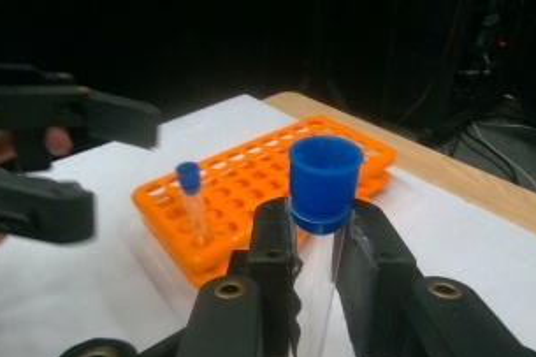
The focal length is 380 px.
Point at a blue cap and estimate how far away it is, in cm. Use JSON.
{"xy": [325, 157], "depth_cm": 7.3}
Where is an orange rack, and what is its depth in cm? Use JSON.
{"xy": [245, 173], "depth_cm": 37.2}
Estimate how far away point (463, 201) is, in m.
0.398
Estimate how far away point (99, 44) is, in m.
0.987
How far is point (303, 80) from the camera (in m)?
1.650
